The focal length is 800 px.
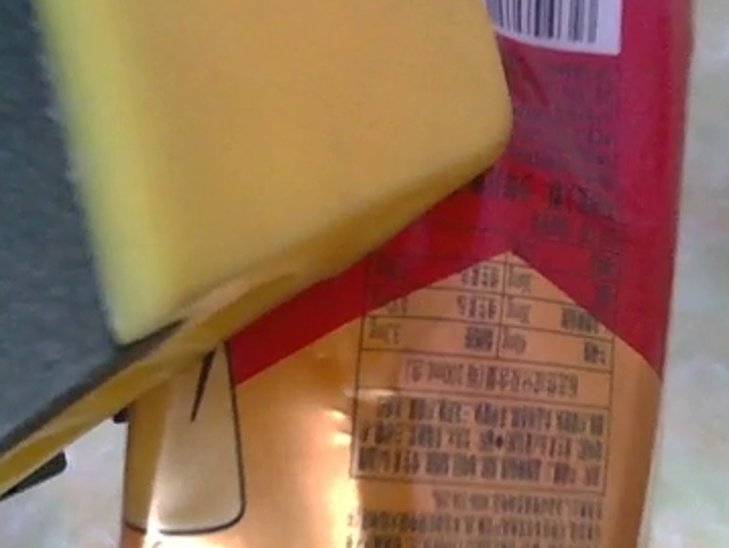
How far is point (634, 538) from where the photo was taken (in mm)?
74

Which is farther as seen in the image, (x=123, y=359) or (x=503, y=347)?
(x=503, y=347)

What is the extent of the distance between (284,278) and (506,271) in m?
0.022

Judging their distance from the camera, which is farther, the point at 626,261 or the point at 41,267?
the point at 626,261

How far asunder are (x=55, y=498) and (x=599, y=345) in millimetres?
454

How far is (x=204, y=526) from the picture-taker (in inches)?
2.77

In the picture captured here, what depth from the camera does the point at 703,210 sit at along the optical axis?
0.933ft

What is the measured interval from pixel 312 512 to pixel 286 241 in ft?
0.090

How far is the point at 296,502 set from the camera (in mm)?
69

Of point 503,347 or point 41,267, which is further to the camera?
point 503,347

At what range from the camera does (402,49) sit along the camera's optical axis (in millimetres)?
65

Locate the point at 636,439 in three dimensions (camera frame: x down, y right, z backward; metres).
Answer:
(0.016, 0.026, -0.075)

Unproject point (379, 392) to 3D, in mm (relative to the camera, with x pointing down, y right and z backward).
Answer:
(10, 1, -70)

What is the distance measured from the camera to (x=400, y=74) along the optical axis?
0.064 metres

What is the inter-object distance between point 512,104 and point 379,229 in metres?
0.020

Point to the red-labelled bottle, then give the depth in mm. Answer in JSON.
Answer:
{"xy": [391, 414], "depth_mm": 69}

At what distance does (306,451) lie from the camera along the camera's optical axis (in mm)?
69

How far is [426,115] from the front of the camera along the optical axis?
0.066 metres
